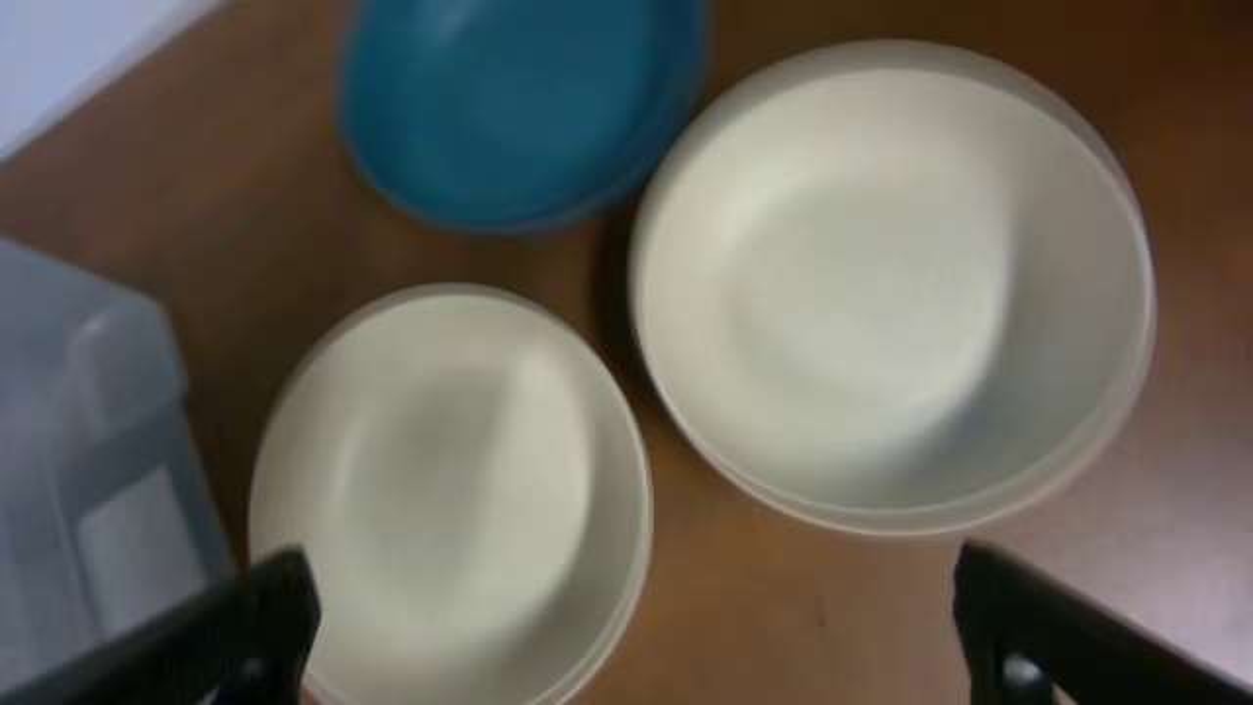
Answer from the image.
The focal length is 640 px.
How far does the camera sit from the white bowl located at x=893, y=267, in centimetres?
31.3
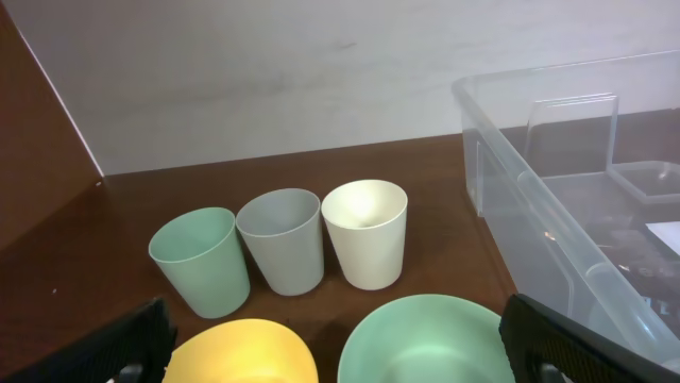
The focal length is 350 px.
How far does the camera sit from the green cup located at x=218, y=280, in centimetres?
29.6
